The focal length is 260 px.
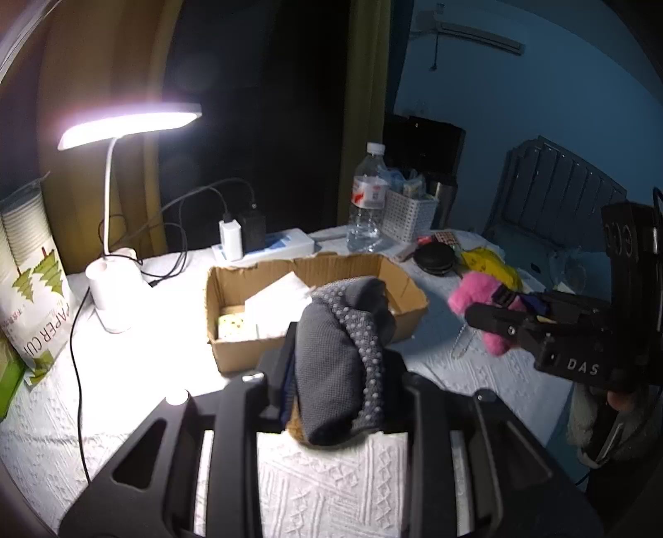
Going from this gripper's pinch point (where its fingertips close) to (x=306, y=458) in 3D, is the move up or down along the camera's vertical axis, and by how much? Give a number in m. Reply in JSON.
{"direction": "down", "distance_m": 0.141}

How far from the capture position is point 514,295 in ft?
0.51

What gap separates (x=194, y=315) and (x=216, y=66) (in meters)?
0.71

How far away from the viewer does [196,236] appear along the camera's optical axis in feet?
2.39

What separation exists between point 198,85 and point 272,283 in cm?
65.9

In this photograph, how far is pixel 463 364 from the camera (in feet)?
0.97

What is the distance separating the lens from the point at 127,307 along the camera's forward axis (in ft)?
0.92

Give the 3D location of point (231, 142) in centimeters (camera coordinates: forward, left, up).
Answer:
(68.4, 30.4, 39.1)

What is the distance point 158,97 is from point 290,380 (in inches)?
21.53

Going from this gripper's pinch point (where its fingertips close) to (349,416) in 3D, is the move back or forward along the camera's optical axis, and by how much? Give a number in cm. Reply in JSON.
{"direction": "back", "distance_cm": 6.5}

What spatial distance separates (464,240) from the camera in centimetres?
55.6

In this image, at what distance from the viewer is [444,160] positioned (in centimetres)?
162.3

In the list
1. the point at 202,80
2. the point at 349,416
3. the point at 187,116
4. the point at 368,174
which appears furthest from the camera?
the point at 202,80

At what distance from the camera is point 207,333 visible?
21.7cm

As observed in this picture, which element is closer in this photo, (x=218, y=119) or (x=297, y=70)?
(x=218, y=119)

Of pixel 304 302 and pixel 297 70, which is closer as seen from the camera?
pixel 304 302

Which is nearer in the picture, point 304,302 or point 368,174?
point 304,302

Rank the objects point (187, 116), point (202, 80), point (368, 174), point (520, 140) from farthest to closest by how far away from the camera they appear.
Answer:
point (520, 140)
point (202, 80)
point (368, 174)
point (187, 116)

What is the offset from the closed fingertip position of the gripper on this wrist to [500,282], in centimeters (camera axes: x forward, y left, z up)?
(3.4, -13.3, 2.4)

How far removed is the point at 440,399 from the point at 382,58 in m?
1.21

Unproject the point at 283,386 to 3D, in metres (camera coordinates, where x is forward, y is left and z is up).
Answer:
(0.077, 0.015, -0.040)

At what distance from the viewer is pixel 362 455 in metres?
0.19

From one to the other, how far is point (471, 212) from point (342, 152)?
1.51 m

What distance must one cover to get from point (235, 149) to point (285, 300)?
0.63m

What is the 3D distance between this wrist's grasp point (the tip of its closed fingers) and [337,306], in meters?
0.04

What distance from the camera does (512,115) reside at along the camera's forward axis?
53.80 inches

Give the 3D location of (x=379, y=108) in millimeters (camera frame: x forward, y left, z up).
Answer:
(949, -221, 702)
